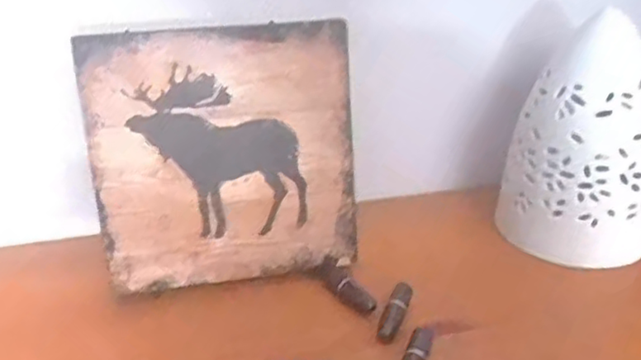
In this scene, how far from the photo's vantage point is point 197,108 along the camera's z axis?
2.038 feet

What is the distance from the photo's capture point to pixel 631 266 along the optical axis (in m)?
0.729

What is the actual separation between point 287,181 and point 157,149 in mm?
132

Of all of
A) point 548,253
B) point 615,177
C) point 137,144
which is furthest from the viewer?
point 548,253

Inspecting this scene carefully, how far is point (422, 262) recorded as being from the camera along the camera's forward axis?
0.806 metres

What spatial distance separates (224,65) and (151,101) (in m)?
0.076

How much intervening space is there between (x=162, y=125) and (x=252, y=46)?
0.113 meters

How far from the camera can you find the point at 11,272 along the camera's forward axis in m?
0.661

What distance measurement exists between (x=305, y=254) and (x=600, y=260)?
343 millimetres

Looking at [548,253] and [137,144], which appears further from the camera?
[548,253]

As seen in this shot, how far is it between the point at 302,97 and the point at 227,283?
0.683 ft

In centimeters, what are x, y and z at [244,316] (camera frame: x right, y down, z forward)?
(-8.0, 14.3, 68.2)

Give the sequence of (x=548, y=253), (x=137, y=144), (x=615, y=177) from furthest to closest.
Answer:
1. (x=548, y=253)
2. (x=615, y=177)
3. (x=137, y=144)

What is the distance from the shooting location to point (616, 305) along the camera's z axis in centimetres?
74.9

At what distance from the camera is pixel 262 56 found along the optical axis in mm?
624

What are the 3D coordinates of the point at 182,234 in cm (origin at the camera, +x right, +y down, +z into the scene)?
(-13.8, 5.5, 65.1)

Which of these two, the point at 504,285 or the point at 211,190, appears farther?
the point at 504,285

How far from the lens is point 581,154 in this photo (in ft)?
2.212

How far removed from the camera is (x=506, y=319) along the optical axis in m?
0.783

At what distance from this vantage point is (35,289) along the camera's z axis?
0.627m

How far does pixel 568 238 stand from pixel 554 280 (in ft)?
0.186

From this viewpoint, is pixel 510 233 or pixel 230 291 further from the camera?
pixel 510 233

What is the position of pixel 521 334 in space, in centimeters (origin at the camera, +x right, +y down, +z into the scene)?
(24.2, 18.7, 78.0)
